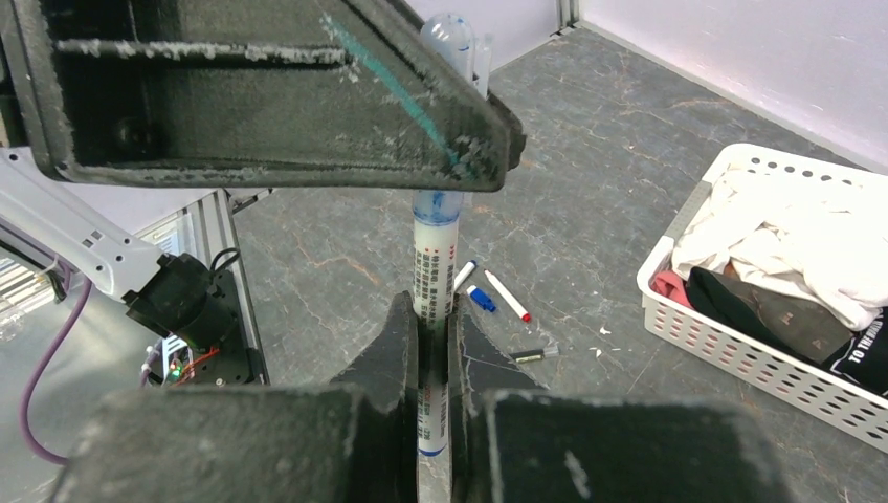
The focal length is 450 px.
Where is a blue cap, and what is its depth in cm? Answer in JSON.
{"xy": [488, 306], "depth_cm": 50.6}
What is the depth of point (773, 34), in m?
0.544
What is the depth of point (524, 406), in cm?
3.4
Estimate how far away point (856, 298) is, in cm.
33.8
